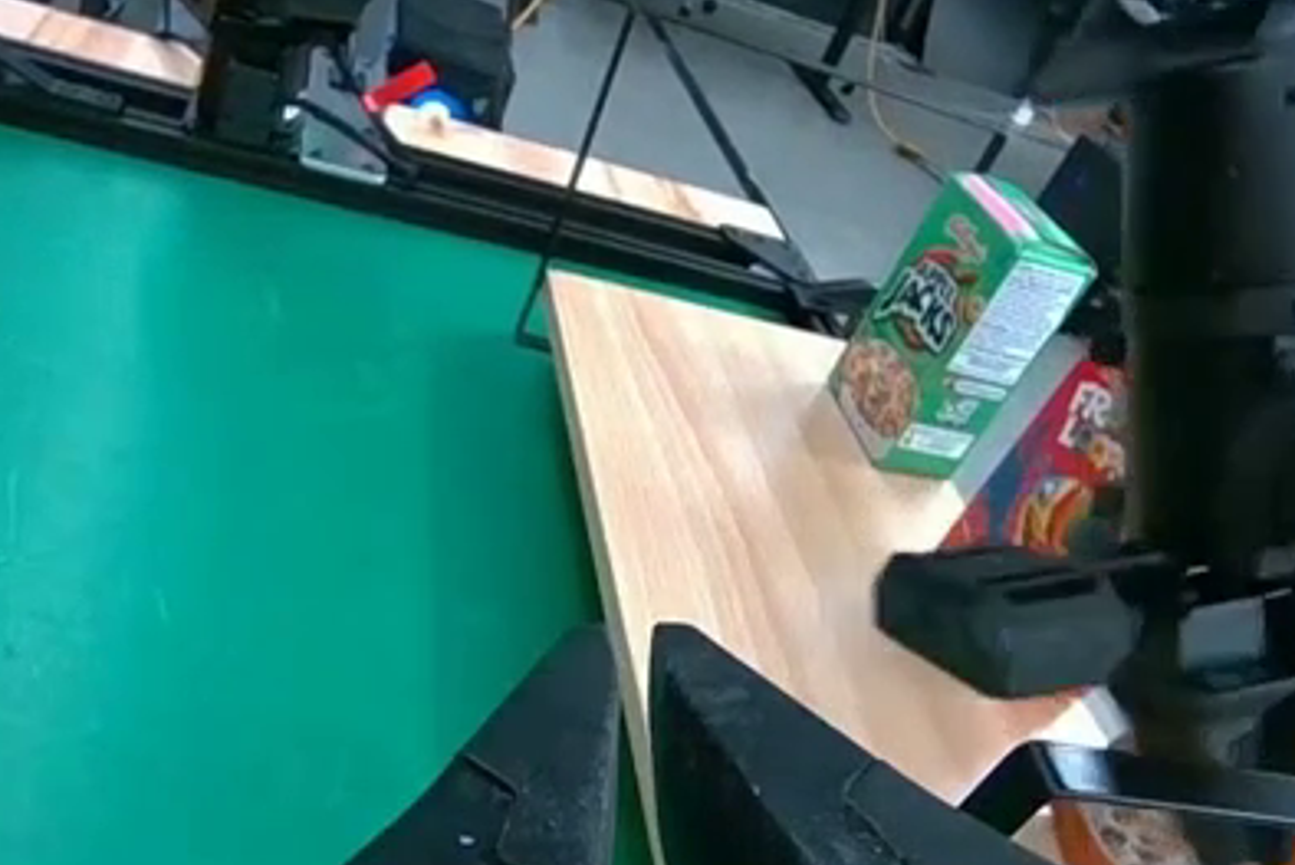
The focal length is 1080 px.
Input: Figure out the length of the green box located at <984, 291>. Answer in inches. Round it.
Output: 5 in
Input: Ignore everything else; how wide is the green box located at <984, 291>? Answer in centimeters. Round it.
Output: 7 cm
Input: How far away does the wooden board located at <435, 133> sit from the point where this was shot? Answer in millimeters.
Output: 727 mm
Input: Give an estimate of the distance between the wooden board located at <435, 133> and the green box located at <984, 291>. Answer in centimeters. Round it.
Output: 41 cm
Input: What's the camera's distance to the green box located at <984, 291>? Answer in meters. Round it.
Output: 0.45 m
